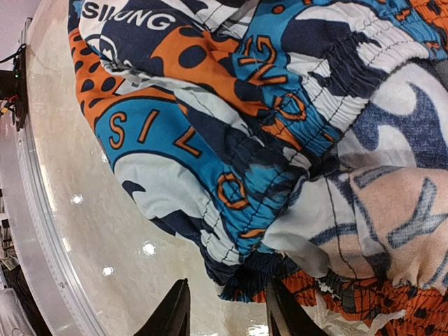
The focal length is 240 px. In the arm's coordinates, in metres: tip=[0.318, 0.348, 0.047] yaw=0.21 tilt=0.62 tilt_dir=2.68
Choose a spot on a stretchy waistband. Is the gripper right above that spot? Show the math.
Stretchy waistband: at (329, 126)
Spot straight below the gripper: (244, 273)
Error right in the image ≈ 0.036 m
Error up in the image ≈ 0.069 m
Image right, in the arm's axes = (cos(yaw), sin(yaw)) = (cos(0.21), sin(0.21)) = (0.978, 0.208)
Image up, in the arm's axes = (-sin(yaw), cos(yaw)) = (-0.208, 0.978)
Move = error right × image right + error up × image up = 0.036 × (0.978, 0.208) + 0.069 × (-0.208, 0.978) = (0.021, 0.075) m
Target = tip + move = (0.318, 0.348) + (0.021, 0.075) = (0.339, 0.423) m
Distance to move = √(0.021² + 0.075²) = 0.078 m
Lined up (within 0.02 m)? 0.078 ≥ 0.02, so no
